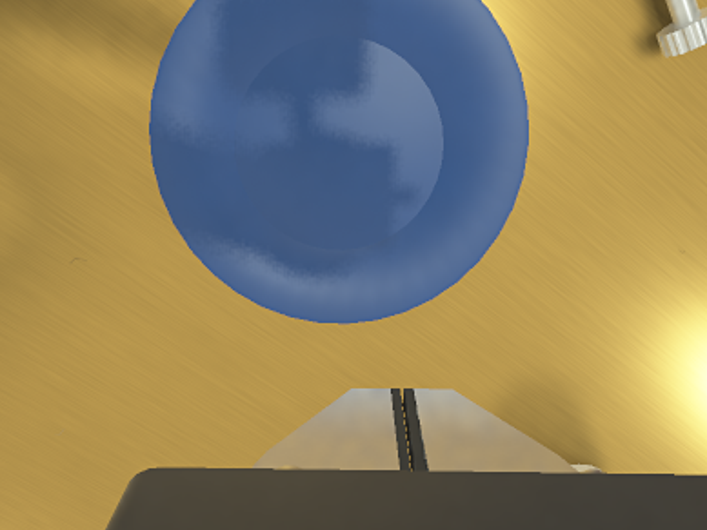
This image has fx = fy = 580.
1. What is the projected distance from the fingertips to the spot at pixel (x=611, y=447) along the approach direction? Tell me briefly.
About 229 mm, forward only.
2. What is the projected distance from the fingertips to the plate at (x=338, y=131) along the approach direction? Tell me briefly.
About 234 mm, forward only.
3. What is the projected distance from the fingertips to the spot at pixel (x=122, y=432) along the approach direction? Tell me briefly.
About 231 mm, forward only.
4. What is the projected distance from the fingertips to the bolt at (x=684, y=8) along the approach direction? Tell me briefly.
About 220 mm, forward only.
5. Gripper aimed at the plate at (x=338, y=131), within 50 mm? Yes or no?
yes
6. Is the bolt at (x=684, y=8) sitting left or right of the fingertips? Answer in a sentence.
The answer is right.
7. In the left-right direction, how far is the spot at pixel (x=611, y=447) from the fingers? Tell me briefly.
Probably 171 mm to the right.
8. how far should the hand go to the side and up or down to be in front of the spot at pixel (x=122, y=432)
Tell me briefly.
Roughly 171 mm to the left and 191 mm down.
